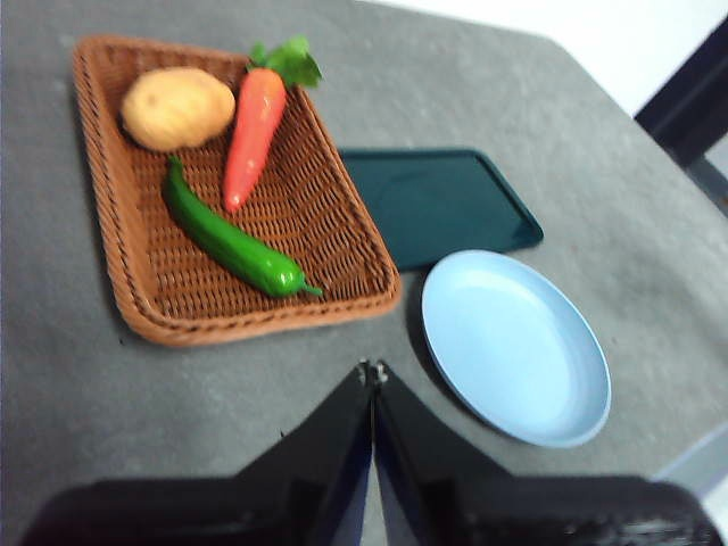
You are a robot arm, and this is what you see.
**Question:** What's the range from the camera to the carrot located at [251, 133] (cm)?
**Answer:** 43.9 cm

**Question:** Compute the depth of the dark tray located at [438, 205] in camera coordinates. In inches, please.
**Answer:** 22.4 in

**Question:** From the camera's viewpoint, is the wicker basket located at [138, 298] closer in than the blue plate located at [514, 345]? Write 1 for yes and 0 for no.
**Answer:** 1

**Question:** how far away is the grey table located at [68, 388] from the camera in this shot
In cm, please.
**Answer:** 30.8 cm

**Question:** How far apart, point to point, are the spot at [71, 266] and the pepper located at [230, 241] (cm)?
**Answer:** 10.6 cm

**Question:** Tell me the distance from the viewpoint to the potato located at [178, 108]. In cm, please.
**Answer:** 40.4 cm

